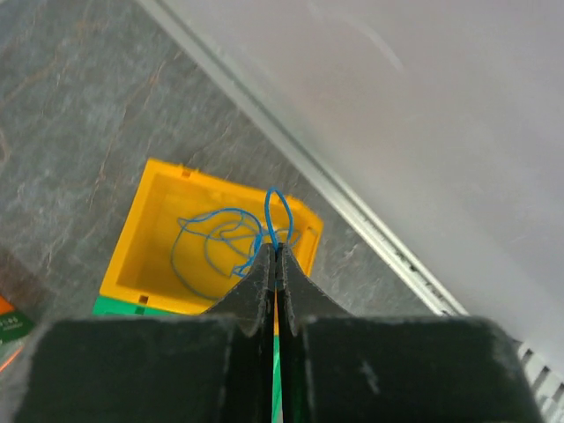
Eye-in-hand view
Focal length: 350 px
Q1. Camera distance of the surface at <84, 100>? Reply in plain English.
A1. The z-distance from the camera to the surface at <84, 100> is 37.1 cm.

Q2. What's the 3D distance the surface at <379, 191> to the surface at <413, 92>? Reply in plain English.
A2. The surface at <379, 191> and the surface at <413, 92> sit about 15.7 cm from each other.

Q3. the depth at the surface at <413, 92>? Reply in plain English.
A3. Relative to the camera, the surface at <413, 92> sits at a depth of 26.7 cm.

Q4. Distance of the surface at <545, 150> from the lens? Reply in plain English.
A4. The estimated depth of the surface at <545, 150> from the camera is 22.1 cm.

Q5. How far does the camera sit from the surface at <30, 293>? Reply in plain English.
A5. The distance between the lens and the surface at <30, 293> is 33.0 cm.

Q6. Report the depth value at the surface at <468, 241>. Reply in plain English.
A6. The estimated depth of the surface at <468, 241> from the camera is 34.9 cm.

